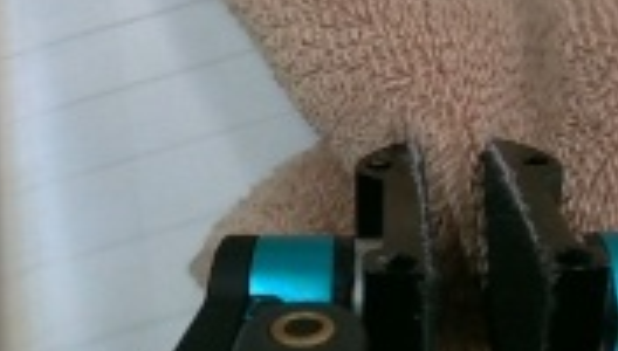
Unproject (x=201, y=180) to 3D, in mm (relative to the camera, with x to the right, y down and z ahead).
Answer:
(-23, 1, 170)

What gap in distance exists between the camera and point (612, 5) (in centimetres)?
13.5

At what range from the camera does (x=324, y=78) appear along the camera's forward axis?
0.137m

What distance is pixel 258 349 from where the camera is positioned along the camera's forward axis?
0.215 feet

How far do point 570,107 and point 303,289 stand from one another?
0.222ft

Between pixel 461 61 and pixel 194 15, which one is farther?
pixel 194 15

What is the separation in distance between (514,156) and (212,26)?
105 mm

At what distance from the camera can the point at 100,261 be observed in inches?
6.47

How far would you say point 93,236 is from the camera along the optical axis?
6.58 inches

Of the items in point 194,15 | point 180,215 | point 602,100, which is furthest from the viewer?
point 194,15

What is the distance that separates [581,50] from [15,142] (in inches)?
4.99

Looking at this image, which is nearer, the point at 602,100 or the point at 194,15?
the point at 602,100

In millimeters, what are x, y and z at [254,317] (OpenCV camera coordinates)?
(-5, 13, 70)

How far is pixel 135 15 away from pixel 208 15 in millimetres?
19

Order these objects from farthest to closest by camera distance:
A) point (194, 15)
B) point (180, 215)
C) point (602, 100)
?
point (194, 15) → point (180, 215) → point (602, 100)

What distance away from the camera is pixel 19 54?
19.4 cm

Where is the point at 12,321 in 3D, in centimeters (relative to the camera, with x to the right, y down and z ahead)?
(-6.0, 3.0, 16.0)

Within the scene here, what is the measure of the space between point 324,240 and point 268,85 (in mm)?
96

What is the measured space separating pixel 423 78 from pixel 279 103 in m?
0.051

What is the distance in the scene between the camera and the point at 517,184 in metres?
0.092

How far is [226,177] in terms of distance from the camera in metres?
0.169

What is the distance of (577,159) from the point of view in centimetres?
12.2
